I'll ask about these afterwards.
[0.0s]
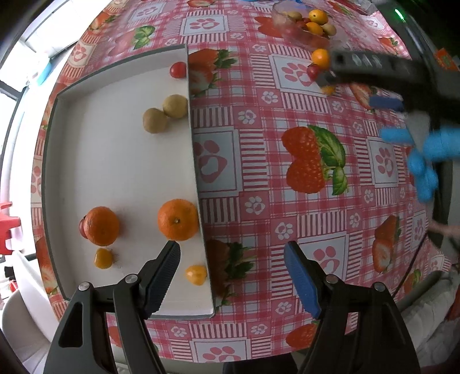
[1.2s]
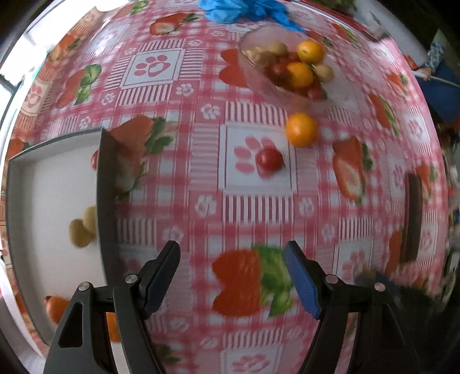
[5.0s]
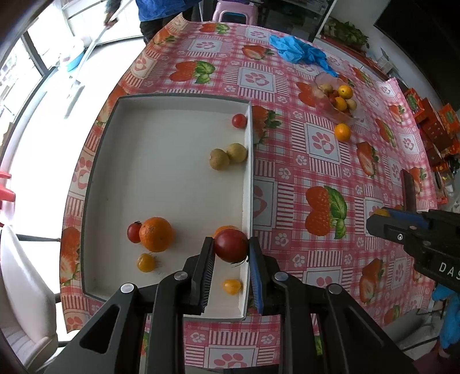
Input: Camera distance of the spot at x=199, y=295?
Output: 6.6 cm.
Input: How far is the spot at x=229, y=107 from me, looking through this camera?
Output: 25.1 cm.
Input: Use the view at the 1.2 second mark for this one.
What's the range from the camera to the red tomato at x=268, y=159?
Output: 15.3 cm.
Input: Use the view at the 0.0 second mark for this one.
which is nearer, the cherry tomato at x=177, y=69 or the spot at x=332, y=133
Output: The cherry tomato at x=177, y=69.
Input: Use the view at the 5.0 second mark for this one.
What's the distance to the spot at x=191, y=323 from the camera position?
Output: 19.0 cm.
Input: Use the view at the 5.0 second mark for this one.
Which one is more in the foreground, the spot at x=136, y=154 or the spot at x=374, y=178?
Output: The spot at x=136, y=154.
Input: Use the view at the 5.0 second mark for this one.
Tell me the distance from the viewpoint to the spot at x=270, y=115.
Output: 28.0 cm.
